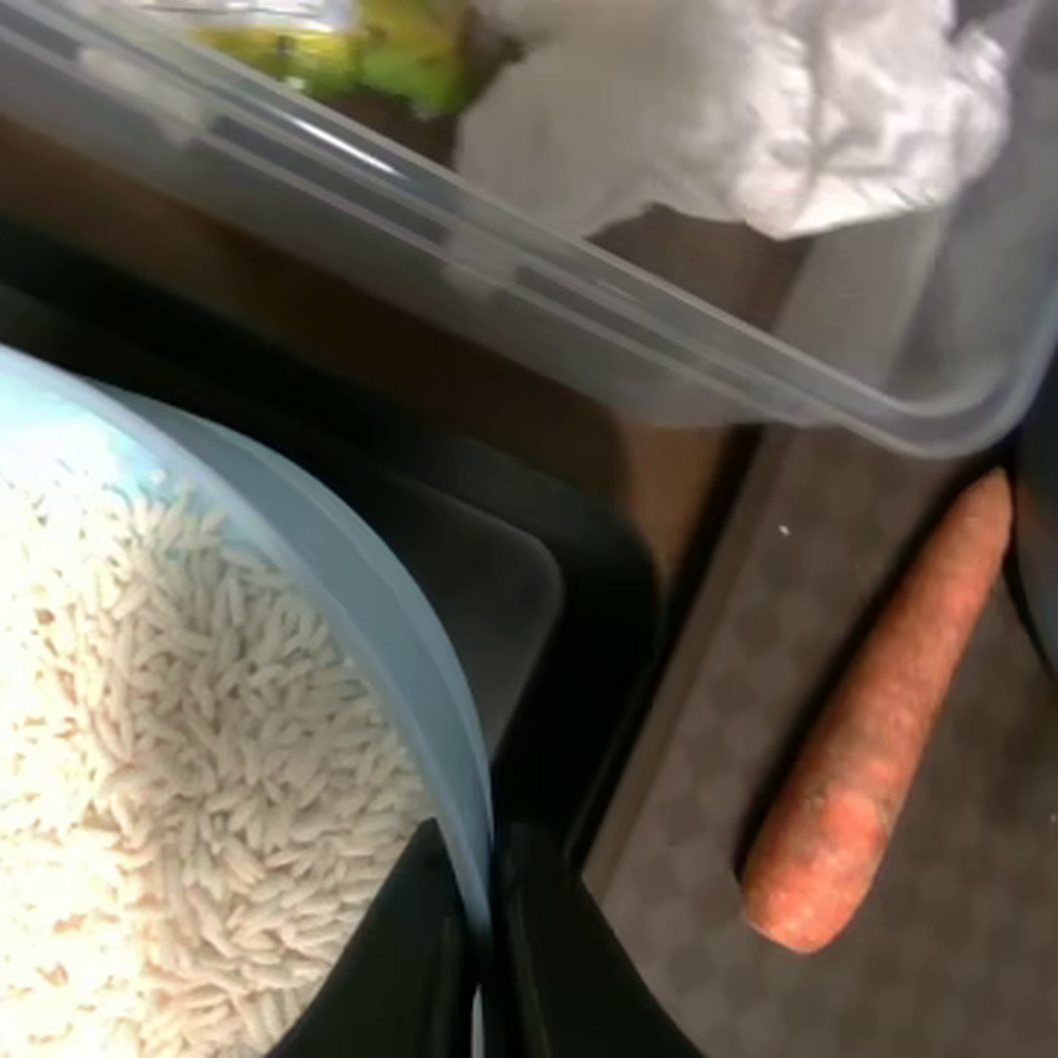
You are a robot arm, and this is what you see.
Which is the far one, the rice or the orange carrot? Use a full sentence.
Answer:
Of the rice and the orange carrot, the more remote from the camera is the orange carrot.
